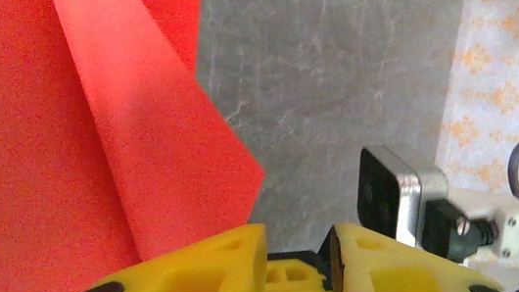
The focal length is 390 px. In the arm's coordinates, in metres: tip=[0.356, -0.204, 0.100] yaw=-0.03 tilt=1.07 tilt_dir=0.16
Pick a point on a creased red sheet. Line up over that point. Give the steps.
Creased red sheet: at (117, 168)
Where the gripper would land: (97, 174)
Gap right in the picture ≈ 0.004 m
Gap up in the picture ≈ 0.002 m
Picture right, in the arm's axes = (cos(yaw), sin(yaw)) = (cos(-0.03), sin(-0.03)) = (1.000, -0.030)
Picture up, in the arm's axes = (-sin(yaw), cos(yaw)) = (0.030, 1.000)
Move = gap right × picture right + gap up × picture up = 0.004 × (1.000, -0.030) + 0.002 × (0.030, 1.000) = (0.004, 0.002) m
Goal = tip + move = (0.356, -0.204) + (0.004, 0.002) = (0.360, -0.202) m
Length of the move = √(0.004² + 0.002²) = 0.004 m
Already lined up (within 0.02 m)? 0.004 < 0.02, so yes
